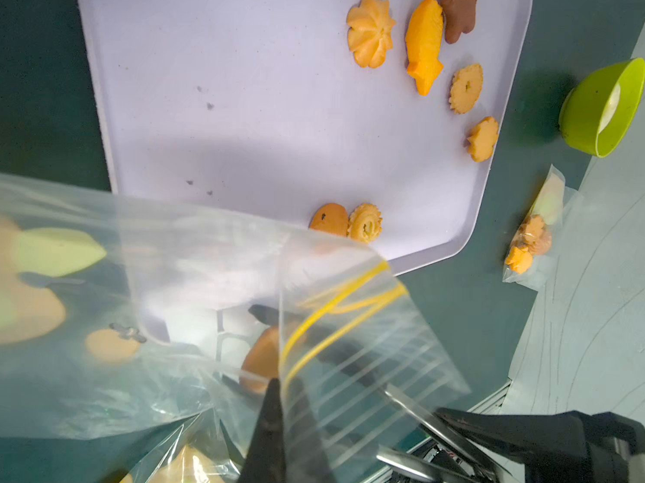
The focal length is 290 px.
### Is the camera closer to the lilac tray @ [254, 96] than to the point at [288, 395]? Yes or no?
No.

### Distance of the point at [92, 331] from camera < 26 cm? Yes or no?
Yes.

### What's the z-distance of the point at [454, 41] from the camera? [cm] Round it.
25 cm.

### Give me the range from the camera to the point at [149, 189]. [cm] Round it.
16 cm.

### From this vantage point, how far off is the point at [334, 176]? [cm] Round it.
24 cm.

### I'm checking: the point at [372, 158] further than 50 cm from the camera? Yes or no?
No.

